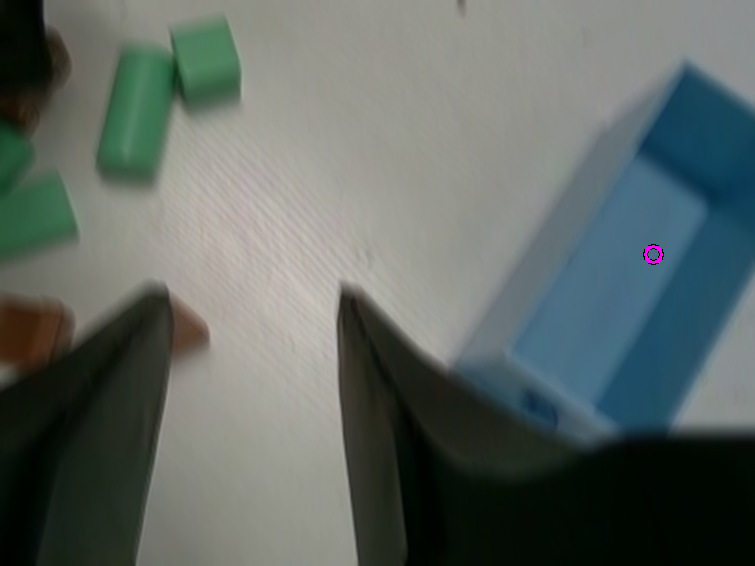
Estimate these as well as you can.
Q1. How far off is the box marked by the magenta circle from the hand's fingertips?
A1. 0.307 metres.

